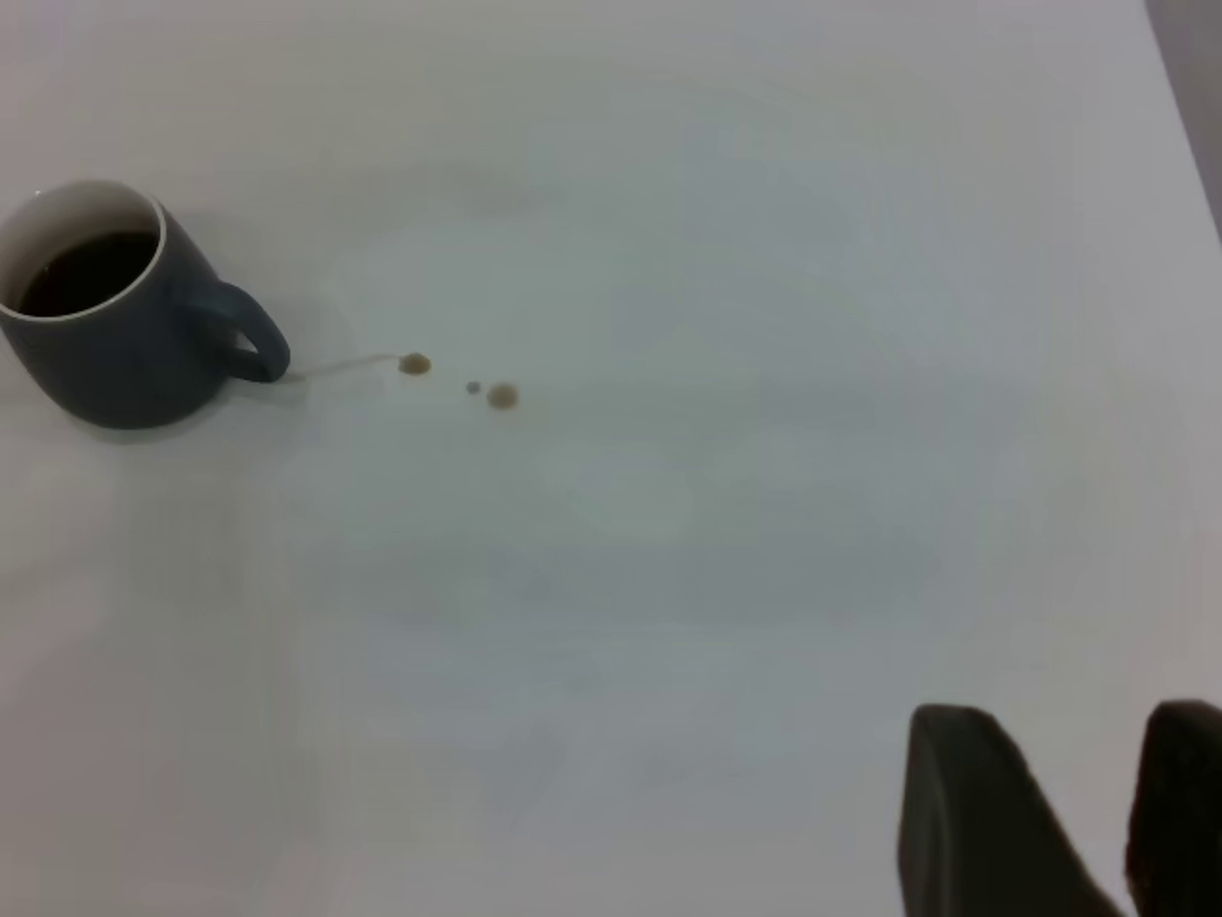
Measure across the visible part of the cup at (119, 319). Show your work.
Real size ≈ 9.7 cm
Endpoints: (46, 392), (195, 246)
Apparent size = √((195 − 46)² + (392 − 246)²) = 209 px
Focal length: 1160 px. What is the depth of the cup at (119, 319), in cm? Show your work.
Distance = focal length × real size ÷ apparent size = 1160 × 9.7 ÷ 209 = 53.8 cm
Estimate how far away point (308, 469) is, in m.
0.55
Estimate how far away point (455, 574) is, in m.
0.52
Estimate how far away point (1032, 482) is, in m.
0.54
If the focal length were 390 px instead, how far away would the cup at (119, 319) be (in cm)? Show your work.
Distance = focal length × real size ÷ apparent size = 390 × 9.7 ÷ 209 = 18.1 cm
